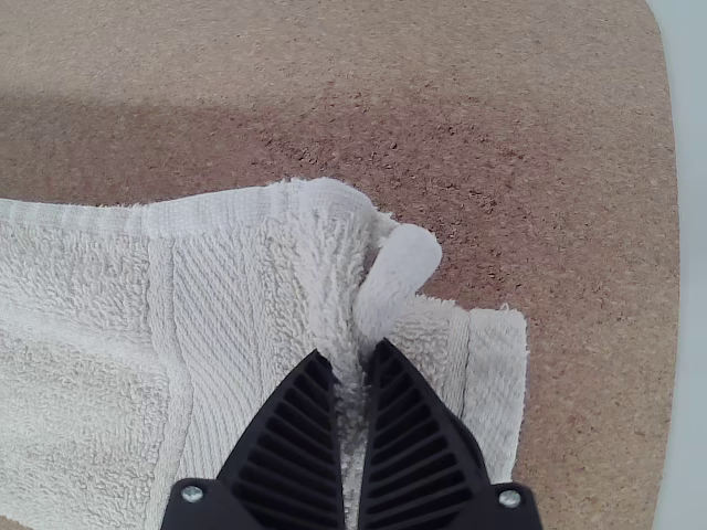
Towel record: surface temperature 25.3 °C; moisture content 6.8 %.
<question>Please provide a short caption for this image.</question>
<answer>A robotic gripper pinches a folded white towel.</answer>
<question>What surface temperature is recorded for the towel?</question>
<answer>25.3 °C</answer>
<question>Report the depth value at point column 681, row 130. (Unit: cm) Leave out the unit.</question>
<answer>17.6</answer>
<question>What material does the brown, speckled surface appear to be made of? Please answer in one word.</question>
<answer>Cork</answer>
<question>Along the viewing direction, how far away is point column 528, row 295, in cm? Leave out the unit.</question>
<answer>16.4</answer>
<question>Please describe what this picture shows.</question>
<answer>A black two-fingered gripper is positioned at a bunched-up white towel lying on a brown, speckled surface.</answer>
